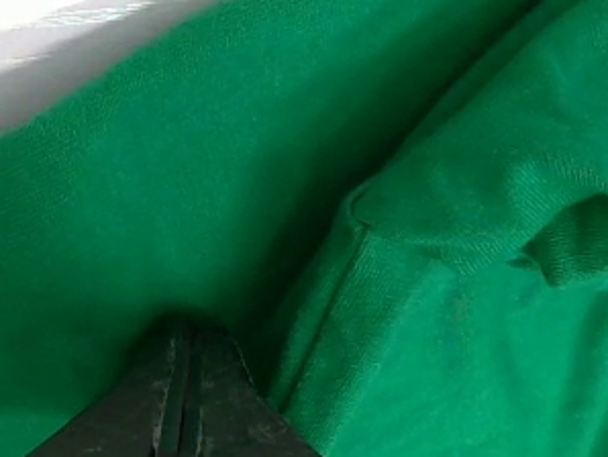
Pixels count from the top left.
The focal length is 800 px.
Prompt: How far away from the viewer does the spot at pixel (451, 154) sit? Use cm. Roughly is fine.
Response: 14 centimeters or so.

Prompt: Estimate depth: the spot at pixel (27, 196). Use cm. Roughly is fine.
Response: Roughly 11 centimeters.

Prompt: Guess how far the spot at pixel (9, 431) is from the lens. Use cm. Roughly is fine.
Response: The spot at pixel (9, 431) sits about 13 centimeters away.

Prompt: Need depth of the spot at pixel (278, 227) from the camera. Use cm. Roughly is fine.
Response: I'd estimate 14 centimeters.

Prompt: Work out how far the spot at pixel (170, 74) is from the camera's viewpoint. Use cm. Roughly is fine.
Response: 11 centimeters.

